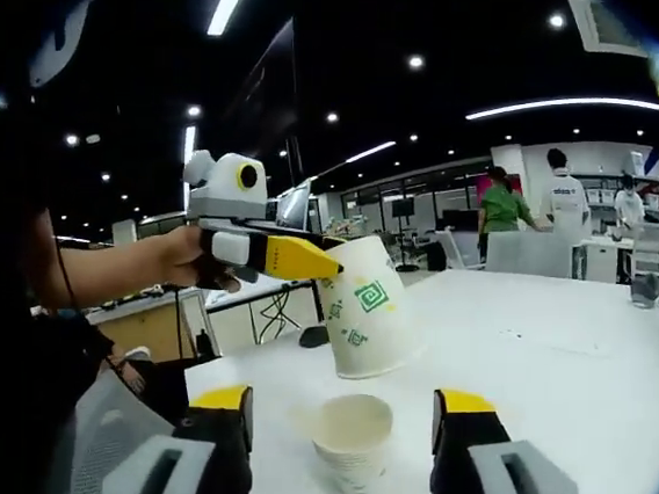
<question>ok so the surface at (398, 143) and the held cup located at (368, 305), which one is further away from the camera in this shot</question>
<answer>The surface at (398, 143).</answer>
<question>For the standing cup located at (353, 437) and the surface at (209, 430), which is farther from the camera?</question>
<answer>The standing cup located at (353, 437).</answer>
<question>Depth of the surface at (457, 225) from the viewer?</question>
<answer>4.355 m.</answer>
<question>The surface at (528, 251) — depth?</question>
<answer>0.827 m.</answer>
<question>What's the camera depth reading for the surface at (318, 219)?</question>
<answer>5.674 m.</answer>
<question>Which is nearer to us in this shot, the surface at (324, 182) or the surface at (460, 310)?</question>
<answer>The surface at (460, 310).</answer>
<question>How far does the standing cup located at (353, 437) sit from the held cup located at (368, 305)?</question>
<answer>0.114 m.</answer>
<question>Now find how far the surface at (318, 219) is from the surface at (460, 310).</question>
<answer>5.159 m.</answer>
